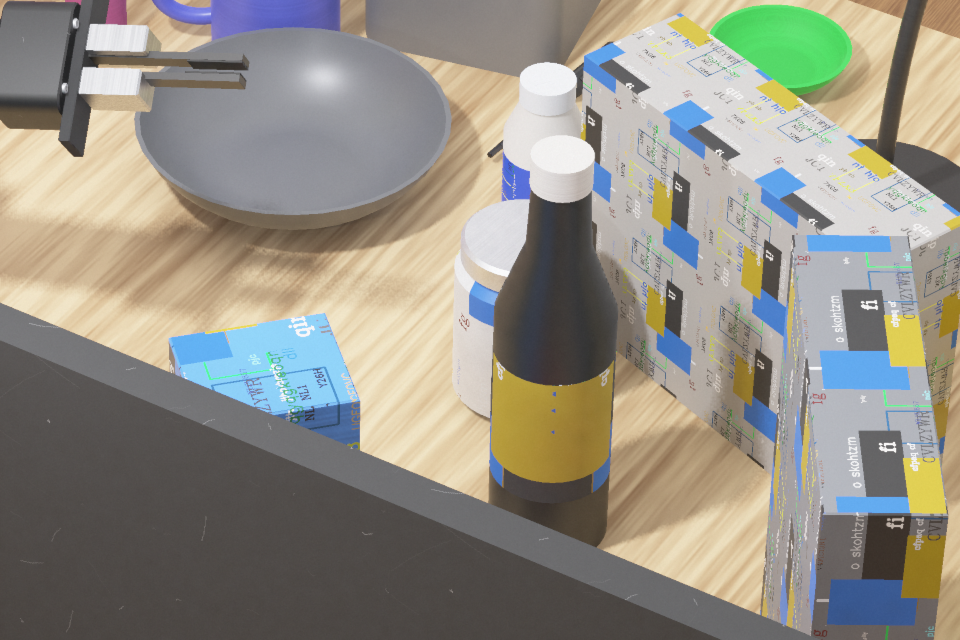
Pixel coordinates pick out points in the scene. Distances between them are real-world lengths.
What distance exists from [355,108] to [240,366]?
0.510m

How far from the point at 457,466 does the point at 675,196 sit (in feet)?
0.583

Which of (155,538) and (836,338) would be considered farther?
(836,338)

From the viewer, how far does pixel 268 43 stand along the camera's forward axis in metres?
2.391

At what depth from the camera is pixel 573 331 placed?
2.020m

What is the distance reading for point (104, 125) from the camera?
2385 mm

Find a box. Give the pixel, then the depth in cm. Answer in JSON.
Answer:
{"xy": [854, 450], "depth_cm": 180.7}

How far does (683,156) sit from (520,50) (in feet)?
1.050

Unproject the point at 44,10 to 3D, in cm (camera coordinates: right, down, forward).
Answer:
(-21.3, -15.2, 208.0)

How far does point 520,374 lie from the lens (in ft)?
6.687

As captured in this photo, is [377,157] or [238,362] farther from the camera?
[377,157]

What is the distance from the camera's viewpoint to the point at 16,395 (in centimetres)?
174.7

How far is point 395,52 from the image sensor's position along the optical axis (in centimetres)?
237.7

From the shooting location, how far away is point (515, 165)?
225.4 cm

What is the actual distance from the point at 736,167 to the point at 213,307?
32.9 centimetres

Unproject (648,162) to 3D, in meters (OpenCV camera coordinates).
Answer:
(0.085, -0.080, 2.143)

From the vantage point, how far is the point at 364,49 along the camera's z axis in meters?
2.386

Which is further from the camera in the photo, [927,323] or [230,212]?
[230,212]
